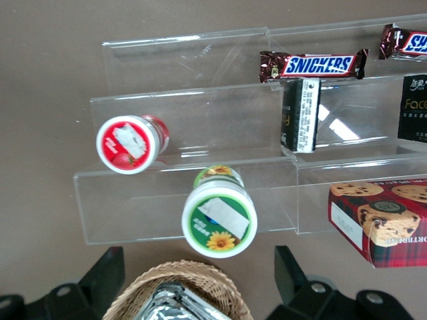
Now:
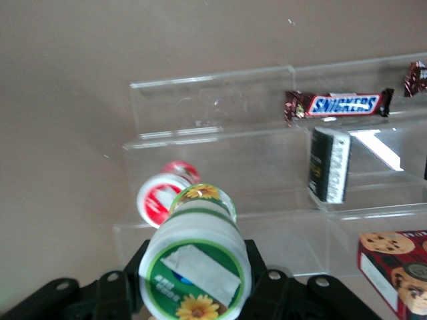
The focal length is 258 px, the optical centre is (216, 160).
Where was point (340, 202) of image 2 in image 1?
[311, 151]
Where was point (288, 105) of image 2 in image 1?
[263, 66]
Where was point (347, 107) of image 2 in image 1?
[321, 67]
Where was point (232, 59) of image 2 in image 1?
[207, 19]
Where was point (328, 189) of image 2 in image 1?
[298, 137]
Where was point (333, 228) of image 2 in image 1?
[303, 178]
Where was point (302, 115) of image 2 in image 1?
[277, 75]
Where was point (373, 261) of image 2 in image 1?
[342, 205]
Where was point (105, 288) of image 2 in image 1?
on the gripper
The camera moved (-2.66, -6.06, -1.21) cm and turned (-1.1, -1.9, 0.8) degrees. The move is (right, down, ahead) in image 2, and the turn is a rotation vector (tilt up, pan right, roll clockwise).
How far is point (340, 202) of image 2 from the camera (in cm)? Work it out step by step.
Same point in image 1: (311, 151)
Lens distortion: small
With the camera's turn undone = (311, 151) rotated by (1.1, 1.9, -0.8) degrees = (321, 144)
Disparity in y = 144 - 202 = -58 px
Pixels from centre = 144 - 160 = -16 px
Depth = (focal length * move down - pixels from centre * move ahead) / disparity = (258 * (-6.06) - (-16) * (-1.21)) / (-58) = (-1563.48 - 19.36) / (-58) = -1582.84 / (-58) = 27.3 cm
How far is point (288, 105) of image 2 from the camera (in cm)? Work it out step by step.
Same point in image 1: (263, 66)
Lens distortion: small
With the camera's turn undone = (263, 66) rotated by (1.1, 1.9, -0.8) degrees = (271, 59)
Disparity in y = 59 - 105 = -46 px
Pixels from centre = 59 - 160 = -101 px
Depth = (focal length * move down - pixels from centre * move ahead) / disparity = (258 * (-6.06) - (-101) * (-1.21)) / (-46) = (-1563.48 - 122.21) / (-46) = -1685.69 / (-46) = 36.6 cm
